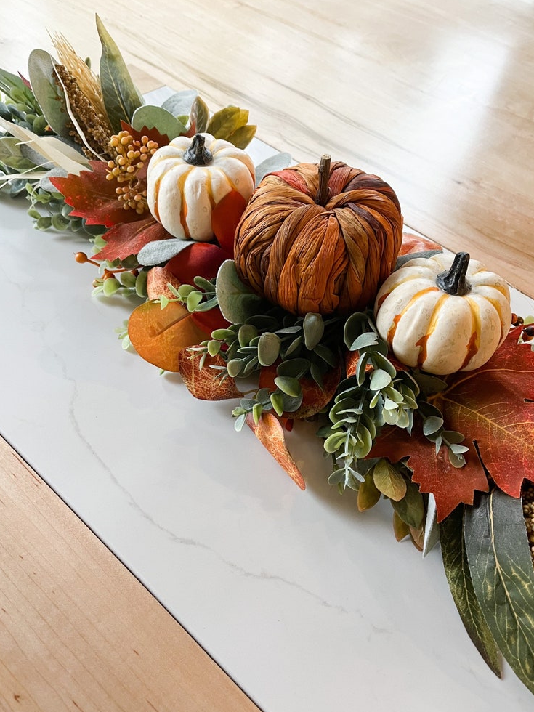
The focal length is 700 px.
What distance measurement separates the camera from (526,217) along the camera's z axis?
33.3 inches

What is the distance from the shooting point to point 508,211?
855mm

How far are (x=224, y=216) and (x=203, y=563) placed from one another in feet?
0.91

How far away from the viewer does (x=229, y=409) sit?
611 mm

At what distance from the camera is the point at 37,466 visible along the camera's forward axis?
1.86ft

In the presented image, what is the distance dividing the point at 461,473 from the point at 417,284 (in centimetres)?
14

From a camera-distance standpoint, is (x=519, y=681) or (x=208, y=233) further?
(x=208, y=233)

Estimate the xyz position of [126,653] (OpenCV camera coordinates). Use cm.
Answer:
(-9, 20, 47)

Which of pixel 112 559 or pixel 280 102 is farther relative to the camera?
pixel 280 102

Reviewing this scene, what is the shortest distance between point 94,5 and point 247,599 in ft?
3.75

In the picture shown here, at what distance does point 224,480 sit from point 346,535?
106 millimetres

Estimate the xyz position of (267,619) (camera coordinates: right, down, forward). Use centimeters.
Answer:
(0, 18, 49)

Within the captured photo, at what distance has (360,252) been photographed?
507 mm

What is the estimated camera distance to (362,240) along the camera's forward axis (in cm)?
51

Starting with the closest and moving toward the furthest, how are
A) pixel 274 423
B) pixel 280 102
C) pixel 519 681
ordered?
pixel 519 681 < pixel 274 423 < pixel 280 102

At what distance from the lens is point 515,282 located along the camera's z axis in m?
0.75

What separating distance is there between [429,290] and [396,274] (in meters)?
0.03

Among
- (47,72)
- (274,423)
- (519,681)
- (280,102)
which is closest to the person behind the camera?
(519,681)

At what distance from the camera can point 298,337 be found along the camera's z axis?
0.54m

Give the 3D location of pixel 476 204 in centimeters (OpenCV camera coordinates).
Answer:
(26, -19, 86)

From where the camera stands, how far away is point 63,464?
568 mm

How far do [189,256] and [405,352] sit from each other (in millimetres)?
210

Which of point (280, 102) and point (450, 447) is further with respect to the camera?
point (280, 102)
